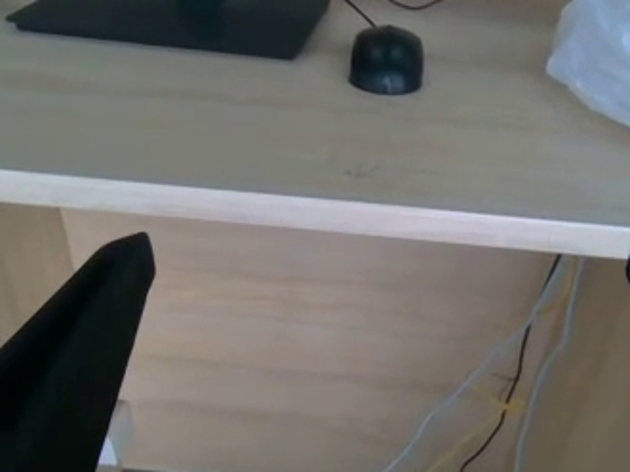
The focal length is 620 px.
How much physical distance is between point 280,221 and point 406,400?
2.578 ft

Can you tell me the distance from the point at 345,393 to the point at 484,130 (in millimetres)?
728

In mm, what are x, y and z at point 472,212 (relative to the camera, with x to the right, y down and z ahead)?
(75, -10, 289)

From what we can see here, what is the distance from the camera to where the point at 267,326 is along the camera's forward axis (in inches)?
37.77

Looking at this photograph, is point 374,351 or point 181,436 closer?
point 374,351

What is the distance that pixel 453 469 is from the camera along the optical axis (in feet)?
3.55

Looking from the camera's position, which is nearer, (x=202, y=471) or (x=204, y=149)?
(x=204, y=149)

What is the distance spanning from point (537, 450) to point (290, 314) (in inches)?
16.83

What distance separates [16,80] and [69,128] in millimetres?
85

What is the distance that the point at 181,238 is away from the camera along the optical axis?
34.77 inches

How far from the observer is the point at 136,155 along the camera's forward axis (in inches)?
12.70

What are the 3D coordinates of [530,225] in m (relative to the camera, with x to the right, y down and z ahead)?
(0.102, -0.004, 0.288)

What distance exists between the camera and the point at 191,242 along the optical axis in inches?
34.87

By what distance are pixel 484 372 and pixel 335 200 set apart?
73.1cm

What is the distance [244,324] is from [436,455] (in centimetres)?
42.4

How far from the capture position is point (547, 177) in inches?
12.78

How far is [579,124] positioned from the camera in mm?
391

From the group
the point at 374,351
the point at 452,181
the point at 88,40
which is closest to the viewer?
the point at 452,181

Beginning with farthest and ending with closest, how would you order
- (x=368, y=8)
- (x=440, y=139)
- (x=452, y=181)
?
(x=368, y=8)
(x=440, y=139)
(x=452, y=181)

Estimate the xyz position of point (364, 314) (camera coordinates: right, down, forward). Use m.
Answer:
(0.075, 0.121, 0.924)

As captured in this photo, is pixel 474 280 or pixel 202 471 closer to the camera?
pixel 474 280

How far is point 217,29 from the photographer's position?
0.48 m

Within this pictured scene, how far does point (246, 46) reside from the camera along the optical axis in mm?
463
